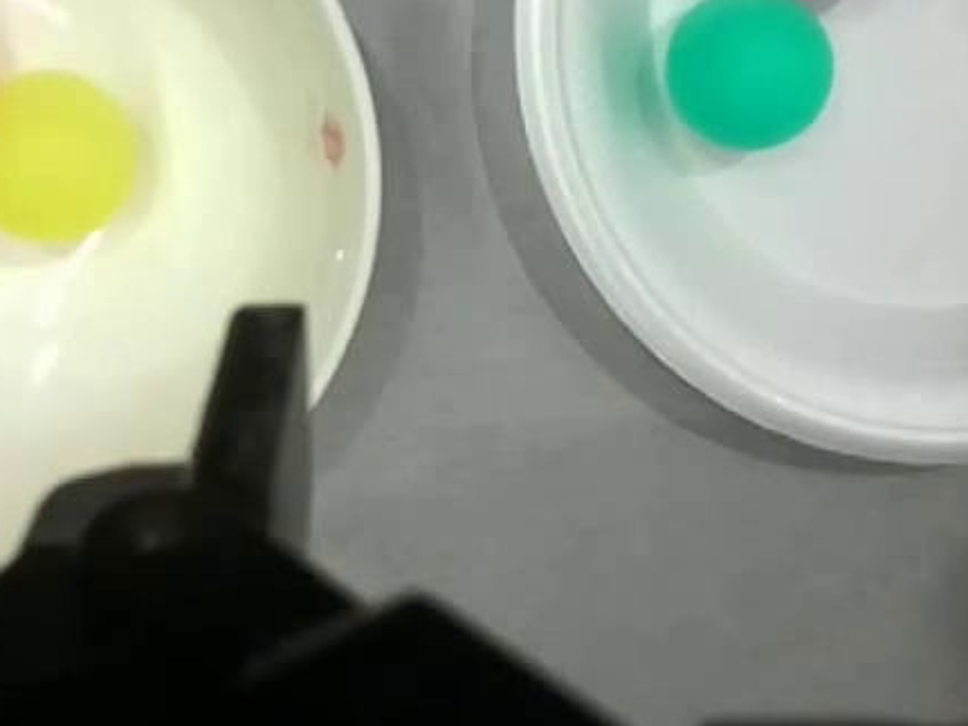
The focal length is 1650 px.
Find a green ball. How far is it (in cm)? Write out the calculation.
Location: (751, 66)
Edges: (665, 69), (832, 69)
Size in the image = 832 - 665 = 167 px
Actual size ≈ 3.9 cm
Depth = focal length · actual size / size in the image = 1650 · 3.9 / 167 = 38.5 cm
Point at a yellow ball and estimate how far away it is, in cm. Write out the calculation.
Location: (52, 138)
Edges: (10, 234), (87, 80)
Size in the image = √((87 - 10)² + (234 - 80)²) = 172 px
Actual size ≈ 3.9 cm
Depth = focal length · actual size / size in the image = 1650 · 3.9 / 172 = 37.4 cm
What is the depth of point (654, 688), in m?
0.449
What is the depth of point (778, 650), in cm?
45.1
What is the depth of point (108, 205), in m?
0.375
